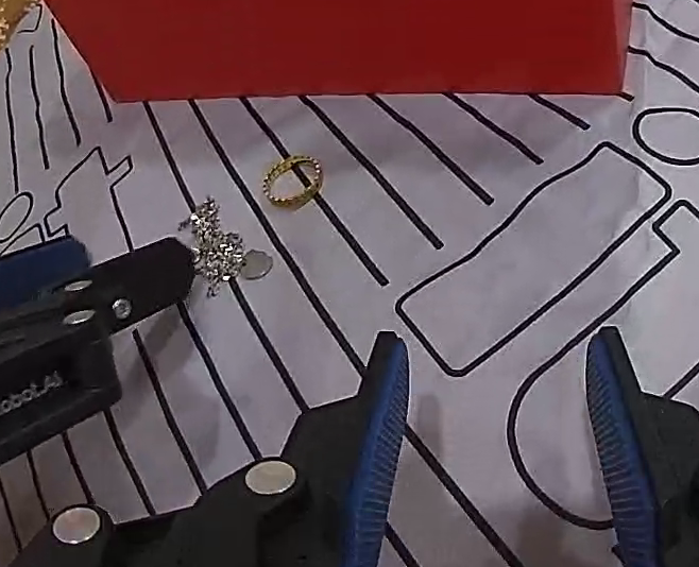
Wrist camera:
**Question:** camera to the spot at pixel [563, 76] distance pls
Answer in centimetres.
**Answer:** Approximately 18.5 centimetres

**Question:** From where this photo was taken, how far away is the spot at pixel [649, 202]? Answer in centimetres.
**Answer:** Approximately 16.1 centimetres

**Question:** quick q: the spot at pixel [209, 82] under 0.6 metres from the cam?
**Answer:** Yep

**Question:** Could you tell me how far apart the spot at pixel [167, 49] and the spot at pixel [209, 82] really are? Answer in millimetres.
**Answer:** Approximately 22 millimetres

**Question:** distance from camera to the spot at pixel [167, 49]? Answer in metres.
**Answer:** Approximately 0.241 metres

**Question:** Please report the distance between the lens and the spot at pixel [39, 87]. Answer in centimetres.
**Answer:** Approximately 32.8 centimetres

